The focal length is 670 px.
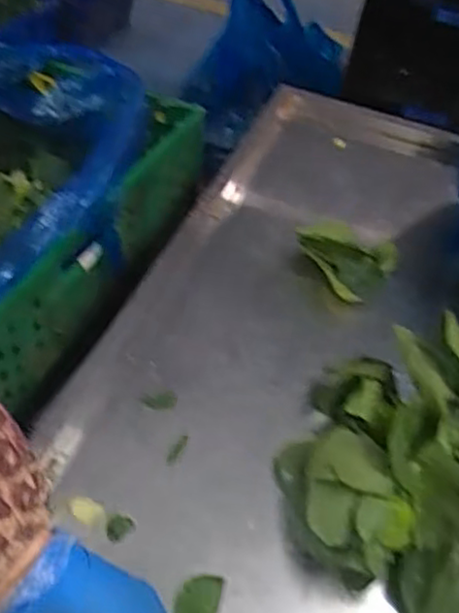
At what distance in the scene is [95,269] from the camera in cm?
80.0

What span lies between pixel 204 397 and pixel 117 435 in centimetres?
8.5

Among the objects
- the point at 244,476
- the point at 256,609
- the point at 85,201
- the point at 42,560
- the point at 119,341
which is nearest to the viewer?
the point at 42,560

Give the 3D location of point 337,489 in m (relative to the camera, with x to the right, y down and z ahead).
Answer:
(0.074, 0.126, 0.472)

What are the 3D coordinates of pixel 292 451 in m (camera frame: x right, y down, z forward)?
(0.050, 0.116, 0.545)

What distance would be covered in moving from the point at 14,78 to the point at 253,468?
0.722 metres

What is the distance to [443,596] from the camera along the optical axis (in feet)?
1.512

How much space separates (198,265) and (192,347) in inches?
4.40

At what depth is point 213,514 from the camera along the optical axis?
501mm

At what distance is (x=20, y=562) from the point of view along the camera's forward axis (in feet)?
1.079

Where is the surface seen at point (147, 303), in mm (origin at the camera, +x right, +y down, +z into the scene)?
(-77, -3, 627)

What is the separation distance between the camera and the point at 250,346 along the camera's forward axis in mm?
624

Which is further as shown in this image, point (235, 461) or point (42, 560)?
point (235, 461)

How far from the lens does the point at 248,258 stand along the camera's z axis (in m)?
0.712

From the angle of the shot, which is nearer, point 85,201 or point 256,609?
point 256,609

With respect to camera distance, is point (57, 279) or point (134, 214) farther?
point (134, 214)

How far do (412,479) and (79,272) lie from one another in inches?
17.66

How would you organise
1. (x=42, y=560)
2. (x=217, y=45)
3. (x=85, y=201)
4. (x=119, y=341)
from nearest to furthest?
(x=42, y=560) < (x=119, y=341) < (x=85, y=201) < (x=217, y=45)

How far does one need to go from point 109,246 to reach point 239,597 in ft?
1.486

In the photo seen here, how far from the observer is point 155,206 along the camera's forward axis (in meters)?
0.908

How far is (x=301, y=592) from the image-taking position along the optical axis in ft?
1.557

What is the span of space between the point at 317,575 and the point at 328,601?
18 mm

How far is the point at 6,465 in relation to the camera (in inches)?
13.45
